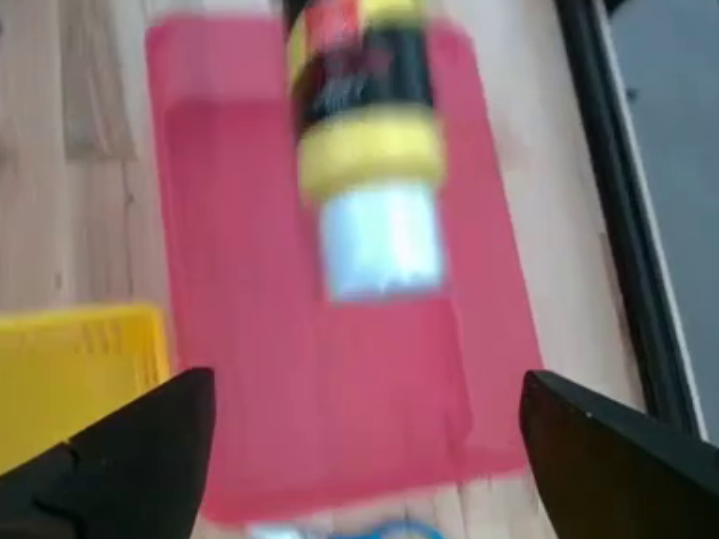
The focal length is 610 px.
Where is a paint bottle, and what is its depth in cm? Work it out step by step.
Position in the image: (369, 129)
Endpoints: (297, 127), (436, 113)
Size in the image = √((436 − 297)² + (127 − 113)²) = 140 px
True size ≈ 3.1 cm
Distance from the camera = focal length × true size / size in the image = 610 × 3.1 / 140 = 13.5 cm
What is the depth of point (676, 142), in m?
1.73
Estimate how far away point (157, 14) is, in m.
0.38
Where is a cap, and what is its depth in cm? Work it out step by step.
Position in the image: (381, 230)
Endpoints: (323, 247), (440, 233)
Size in the image = √((440 − 323)² + (247 − 233)²) = 118 px
True size ≈ 2.6 cm
Distance from the camera = focal length × true size / size in the image = 610 × 2.6 / 118 = 13.4 cm
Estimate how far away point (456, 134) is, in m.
0.38
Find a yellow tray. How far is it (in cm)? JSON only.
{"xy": [0, 383], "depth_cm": 31.2}
